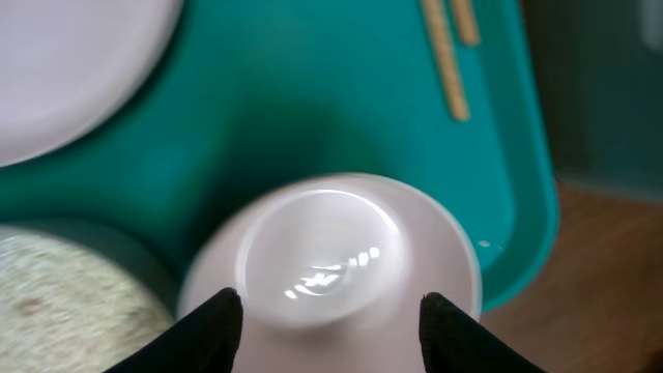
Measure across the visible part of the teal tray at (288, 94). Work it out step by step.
True size ≈ 23.6 cm
Edges: (51, 154), (546, 154)
Size in the image = 546 - 51 = 495 px
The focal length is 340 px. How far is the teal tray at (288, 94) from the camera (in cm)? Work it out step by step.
Depth = focal length × true size / size in the image = 340 × 23.6 / 495 = 16.2 cm
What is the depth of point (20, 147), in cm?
13.6
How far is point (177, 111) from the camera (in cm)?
15.2
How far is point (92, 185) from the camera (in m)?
0.15
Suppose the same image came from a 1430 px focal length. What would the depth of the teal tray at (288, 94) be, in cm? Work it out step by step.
Depth = focal length × true size / size in the image = 1430 × 23.6 / 495 = 68.2 cm
